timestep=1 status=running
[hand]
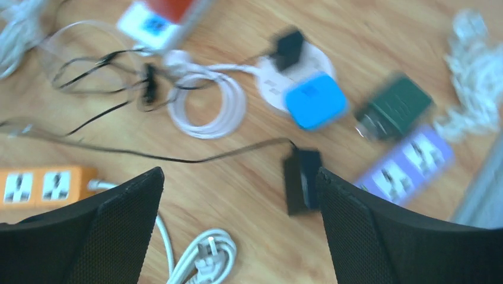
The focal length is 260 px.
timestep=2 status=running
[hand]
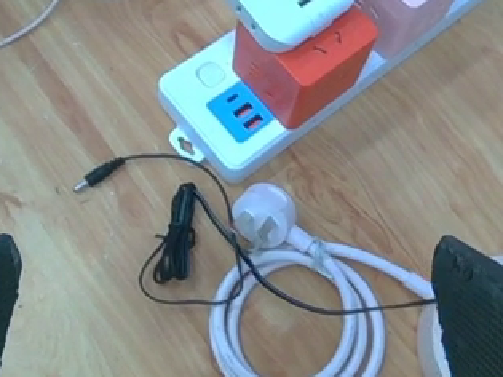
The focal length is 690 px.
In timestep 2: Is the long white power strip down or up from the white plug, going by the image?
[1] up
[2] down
[1]
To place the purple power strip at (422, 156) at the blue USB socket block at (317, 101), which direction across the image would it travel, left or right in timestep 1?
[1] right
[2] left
[2]
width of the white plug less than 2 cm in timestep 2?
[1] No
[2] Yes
[1]
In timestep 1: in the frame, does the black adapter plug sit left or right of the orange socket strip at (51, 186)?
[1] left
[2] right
[2]
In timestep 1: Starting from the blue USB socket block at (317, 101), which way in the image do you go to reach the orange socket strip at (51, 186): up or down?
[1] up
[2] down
[2]
